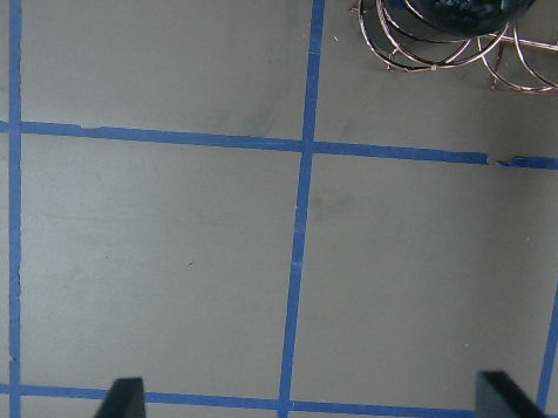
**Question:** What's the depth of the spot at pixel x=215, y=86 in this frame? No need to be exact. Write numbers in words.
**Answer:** Forty-four centimetres.

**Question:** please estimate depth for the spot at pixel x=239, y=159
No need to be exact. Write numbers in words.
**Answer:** Forty-six centimetres.

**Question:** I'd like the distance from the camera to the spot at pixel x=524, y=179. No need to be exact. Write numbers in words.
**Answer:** Forty-seven centimetres.

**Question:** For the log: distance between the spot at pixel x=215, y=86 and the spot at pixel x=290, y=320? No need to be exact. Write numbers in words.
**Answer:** Twenty-two centimetres.

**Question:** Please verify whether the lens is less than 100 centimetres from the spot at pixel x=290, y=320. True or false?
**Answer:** True.

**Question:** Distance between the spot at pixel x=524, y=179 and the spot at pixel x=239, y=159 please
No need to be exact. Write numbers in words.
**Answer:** Twenty-five centimetres.

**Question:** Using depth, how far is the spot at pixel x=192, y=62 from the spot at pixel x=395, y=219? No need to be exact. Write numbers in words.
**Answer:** Twenty-two centimetres.

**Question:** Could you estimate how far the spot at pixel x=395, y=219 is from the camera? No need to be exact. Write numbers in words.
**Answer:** Forty-seven centimetres.

